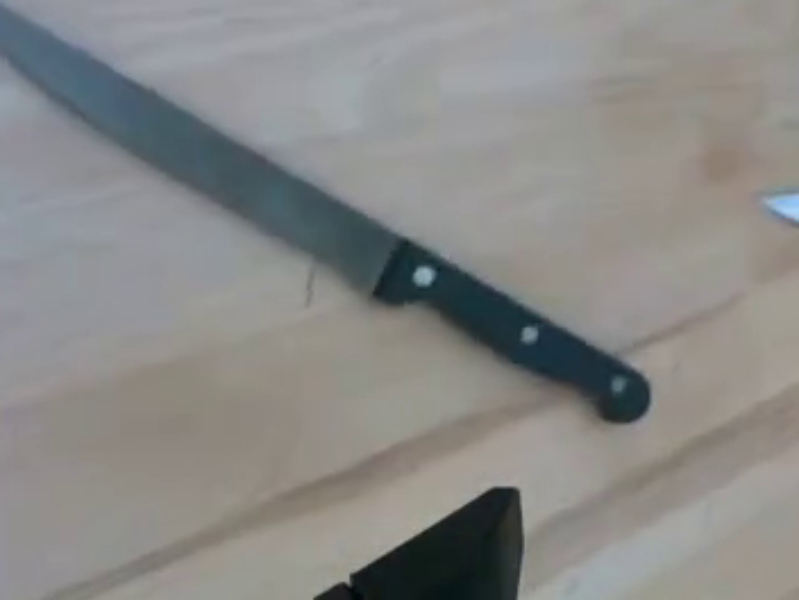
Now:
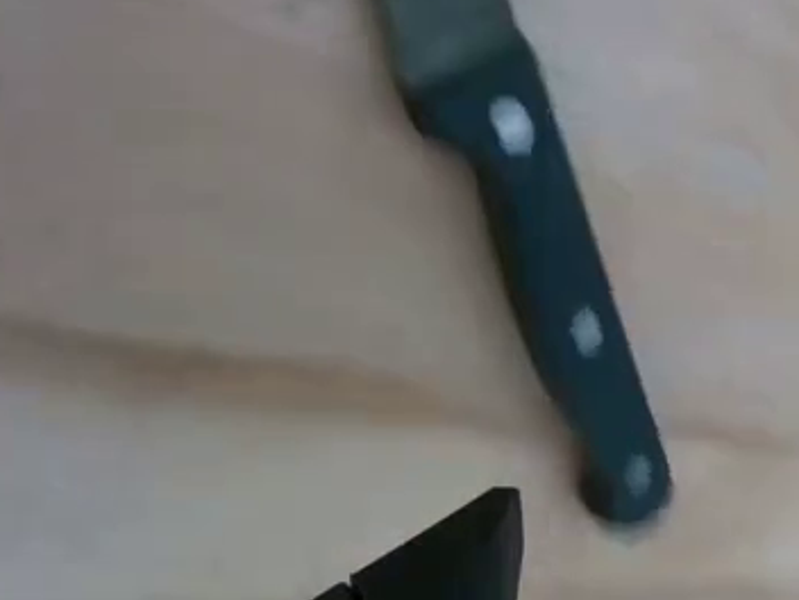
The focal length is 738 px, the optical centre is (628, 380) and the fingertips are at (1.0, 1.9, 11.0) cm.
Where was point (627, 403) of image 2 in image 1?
[584, 355]
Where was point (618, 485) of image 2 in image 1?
[612, 398]
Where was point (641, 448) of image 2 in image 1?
[612, 372]
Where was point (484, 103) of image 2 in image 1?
[410, 275]
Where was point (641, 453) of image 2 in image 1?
[614, 374]
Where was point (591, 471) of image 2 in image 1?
[601, 398]
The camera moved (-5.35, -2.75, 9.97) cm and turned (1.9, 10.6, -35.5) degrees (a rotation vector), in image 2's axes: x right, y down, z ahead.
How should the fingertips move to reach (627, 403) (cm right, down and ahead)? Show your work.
Match in image 1: (584, 355)
Lens distortion: small
Without the rotation = (584, 355) rotated by (-1.9, -10.6, 35.5) degrees = (469, 315)
Parallax in x = 469 - 627 = -158 px
Pixels from centre = 469 - 628 = -159 px
Depth = (focal length × move right - pixels from centre × move ahead) / parallax = (738 × (-5.35) - (-159) × 9.97) / (-158) = (-3948.3 - (-1585.23)) / (-158) = -2363.07 / (-158) = 15.0 cm
Right of the camera = (x - centre x) × depth / focal length = (627 - 628) × 15.0 / 738 = 0.0 cm
Down from the camera = (y - centre y) × depth / focal length = (403 - 380) × 15.0 / 738 = 0.5 cm
Offset = (right, down, depth) - fingertips = (0.0, 0.5, 15.0) - (1.0, 1.9, 11.0) = (-1.0, -1.4, 4.0) cm
Between the fingers? no
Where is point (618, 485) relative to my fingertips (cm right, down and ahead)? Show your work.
Match in image 1: (612, 398)
Lens distortion: small
Without the rotation = (612, 398) rotated by (-1.9, -10.6, 35.5) degrees = (467, 367)
Parallax in x = 467 - 618 = -151 px
Pixels from centre = 467 - 628 = -161 px
Depth = (focal length × move right - pixels from centre × move ahead) / parallax = (738 × (-5.35) - (-161) × 9.97) / (-151) = (-3948.3 - (-1605.17)) / (-151) = -2343.13 / (-151) = 15.5 cm
Right of the camera = (x - centre x) × depth / focal length = (618 - 628) × 15.5 / 738 = -0.2 cm
Down from the camera = (y - centre y) × depth / focal length = (485 - 380) × 15.5 / 738 = 2.2 cm
Offset = (right, down, depth) - fingertips = (-0.2, 2.2, 15.5) - (1.0, 1.9, 11.0) = (-1.2, 0.3, 4.5) cm
Between the fingers? no
